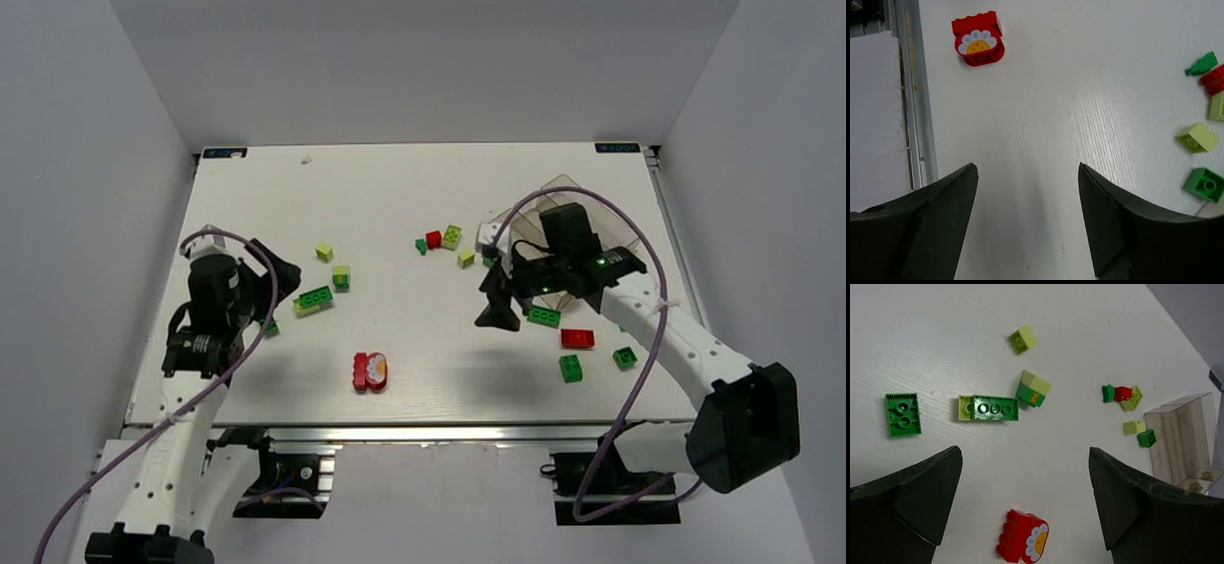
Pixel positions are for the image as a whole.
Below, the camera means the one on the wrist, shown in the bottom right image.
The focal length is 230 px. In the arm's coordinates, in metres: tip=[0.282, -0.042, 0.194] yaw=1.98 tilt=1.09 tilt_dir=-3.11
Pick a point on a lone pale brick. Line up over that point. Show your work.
Lone pale brick: pixel (1023, 339)
Going straight down, the gripper lands at: (949, 448)
Offset right in the image ≈ 0.086 m
Offset up in the image ≈ 0.155 m
Image right, in the arm's axes = (cos(yaw), sin(yaw)) = (cos(1.98), sin(1.98)) = (-0.398, 0.917)
Image up, in the arm's axes = (-sin(yaw), cos(yaw)) = (-0.917, -0.398)
Move = offset right × image right + offset up × image up = 0.086 × (-0.398, 0.917) + 0.155 × (-0.917, -0.398) = (-0.176, 0.017) m
Goal = tip + move = (0.282, -0.042) + (-0.176, 0.017) = (0.106, -0.025) m
Distance to move = √((-0.176)² + 0.017²) = 0.177 m
Lined up to begin with (within 0.02 m)? 0.177 ≥ 0.02, so no
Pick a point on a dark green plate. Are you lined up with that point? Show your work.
Dark green plate: pixel (902, 415)
Going straight down, the gripper lands at: (949, 448)
Offset right in the image ≈ -0.058 m
Offset up in the image ≈ 0.038 m
Image right, in the arm's axes = (cos(yaw), sin(yaw)) = (cos(1.98), sin(1.98)) = (-0.398, 0.917)
Image up, in the arm's axes = (-sin(yaw), cos(yaw)) = (-0.917, -0.398)
Move = offset right × image right + offset up × image up = -0.058 × (-0.398, 0.917) + 0.038 × (-0.917, -0.398) = (-0.012, -0.068) m
Goal = tip + move = (0.282, -0.042) + (-0.012, -0.068) = (0.270, -0.110) m
Distance to move = √((-0.012)² + (-0.068)²) = 0.069 m
Lined up (within 0.02 m)? 0.069 ≥ 0.02, so no
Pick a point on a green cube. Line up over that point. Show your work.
Green cube: pixel (1147, 437)
Going straight down, the gripper lands at: (949, 448)
Offset right in the image ≈ 0.411 m
Offset up in the image ≈ 0.022 m
Image right, in the arm's axes = (cos(yaw), sin(yaw)) = (cos(1.98), sin(1.98)) = (-0.398, 0.917)
Image up, in the arm's axes = (-sin(yaw), cos(yaw)) = (-0.917, -0.398)
Move = offset right × image right + offset up × image up = 0.411 × (-0.398, 0.917) + 0.022 × (-0.917, -0.398) = (-0.184, 0.368) m
Goal = tip + move = (0.282, -0.042) + (-0.184, 0.368) = (0.098, 0.326) m
Distance to move = √((-0.184)² + 0.368²) = 0.411 m
Lined up to begin with (within 0.02 m)? 0.411 ≥ 0.02, so no
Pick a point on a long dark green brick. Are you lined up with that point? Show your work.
Long dark green brick: pixel (994, 408)
Going straight down, the gripper lands at: (949, 448)
Offset right in the image ≈ 0.049 m
Offset up in the image ≈ 0.054 m
Image right, in the arm's axes = (cos(yaw), sin(yaw)) = (cos(1.98), sin(1.98)) = (-0.398, 0.917)
Image up, in the arm's axes = (-sin(yaw), cos(yaw)) = (-0.917, -0.398)
Move = offset right × image right + offset up × image up = 0.049 × (-0.398, 0.917) + 0.054 × (-0.917, -0.398) = (-0.069, 0.023) m
Goal = tip + move = (0.282, -0.042) + (-0.069, 0.023) = (0.213, -0.019) m
Distance to move = √((-0.069)² + 0.023²) = 0.073 m
Lined up (within 0.02 m)? 0.073 ≥ 0.02, so no
